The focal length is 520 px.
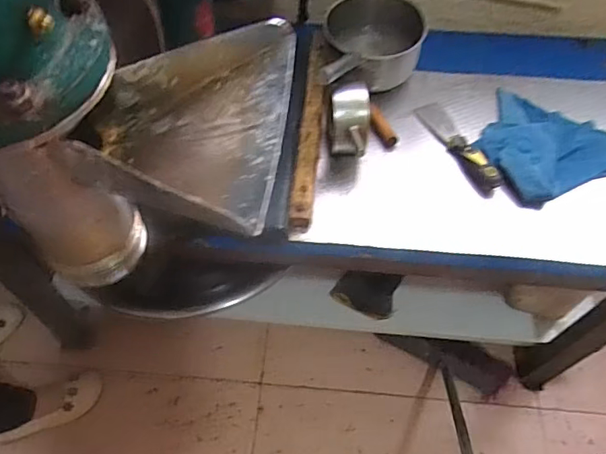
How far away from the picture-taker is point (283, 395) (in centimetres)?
113.4

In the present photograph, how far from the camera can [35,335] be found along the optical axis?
1.22 m

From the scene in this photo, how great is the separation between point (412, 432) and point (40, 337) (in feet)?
2.87

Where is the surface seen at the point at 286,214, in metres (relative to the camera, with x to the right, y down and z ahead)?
(-0.023, -0.017, 0.717)

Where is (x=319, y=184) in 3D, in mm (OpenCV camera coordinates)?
(26, -68, 825)

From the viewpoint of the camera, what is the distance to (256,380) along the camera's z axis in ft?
3.78

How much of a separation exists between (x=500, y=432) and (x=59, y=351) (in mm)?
988

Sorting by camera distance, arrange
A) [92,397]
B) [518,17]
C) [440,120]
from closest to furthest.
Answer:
1. [440,120]
2. [518,17]
3. [92,397]

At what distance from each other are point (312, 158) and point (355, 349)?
554 mm

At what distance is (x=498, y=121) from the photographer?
846 millimetres

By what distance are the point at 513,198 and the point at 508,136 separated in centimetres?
10.8

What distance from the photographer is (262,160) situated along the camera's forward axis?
12.41 inches

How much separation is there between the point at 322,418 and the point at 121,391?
0.45 metres

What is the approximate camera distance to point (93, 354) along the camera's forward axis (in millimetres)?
1182

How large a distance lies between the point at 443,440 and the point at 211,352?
1.757ft

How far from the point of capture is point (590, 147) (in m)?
0.82

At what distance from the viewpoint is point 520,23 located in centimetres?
102.7

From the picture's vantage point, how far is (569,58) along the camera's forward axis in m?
1.02

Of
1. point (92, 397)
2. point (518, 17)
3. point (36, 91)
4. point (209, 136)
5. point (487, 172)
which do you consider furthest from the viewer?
point (92, 397)

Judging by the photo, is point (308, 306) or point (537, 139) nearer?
point (537, 139)

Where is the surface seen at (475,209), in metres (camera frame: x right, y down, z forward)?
(0.261, -0.026, 0.791)

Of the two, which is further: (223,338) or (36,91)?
(223,338)
